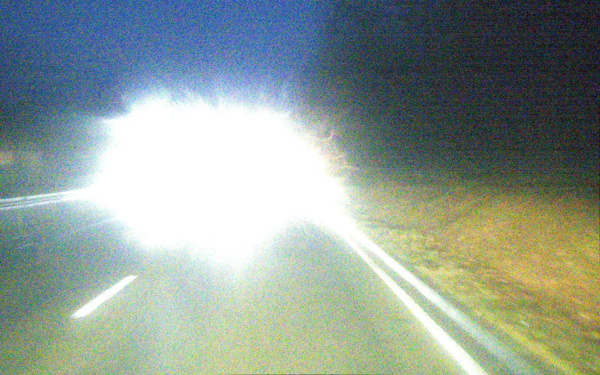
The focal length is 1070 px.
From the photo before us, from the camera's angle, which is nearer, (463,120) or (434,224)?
(434,224)

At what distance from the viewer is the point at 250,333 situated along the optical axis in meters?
9.75

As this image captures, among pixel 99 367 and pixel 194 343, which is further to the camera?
pixel 194 343

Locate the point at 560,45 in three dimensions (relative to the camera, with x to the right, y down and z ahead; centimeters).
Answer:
(576, -301, 2348)

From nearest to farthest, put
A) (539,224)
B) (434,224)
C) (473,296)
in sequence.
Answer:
1. (473,296)
2. (539,224)
3. (434,224)

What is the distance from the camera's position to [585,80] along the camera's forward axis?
22.1 metres

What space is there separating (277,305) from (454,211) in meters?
15.3

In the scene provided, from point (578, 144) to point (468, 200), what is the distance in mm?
4816

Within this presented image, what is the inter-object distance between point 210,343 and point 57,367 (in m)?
1.48

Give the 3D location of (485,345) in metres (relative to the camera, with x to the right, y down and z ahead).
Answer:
(1.67, 1.44, 9.54)

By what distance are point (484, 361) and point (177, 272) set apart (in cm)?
733

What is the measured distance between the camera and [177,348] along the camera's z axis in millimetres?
9034

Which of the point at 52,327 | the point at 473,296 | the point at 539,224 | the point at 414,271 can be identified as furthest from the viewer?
the point at 539,224

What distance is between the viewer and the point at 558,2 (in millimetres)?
25220

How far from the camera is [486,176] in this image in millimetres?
33984

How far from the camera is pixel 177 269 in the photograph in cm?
1600

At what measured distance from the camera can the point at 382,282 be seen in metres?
14.5

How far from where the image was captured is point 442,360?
8.66m

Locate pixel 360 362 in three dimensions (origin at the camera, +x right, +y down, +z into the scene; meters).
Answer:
(0.52, 1.46, 8.85)

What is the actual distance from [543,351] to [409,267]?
7.62m

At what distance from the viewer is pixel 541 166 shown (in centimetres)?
2437

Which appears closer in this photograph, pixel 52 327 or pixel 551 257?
pixel 52 327

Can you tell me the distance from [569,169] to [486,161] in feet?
42.1
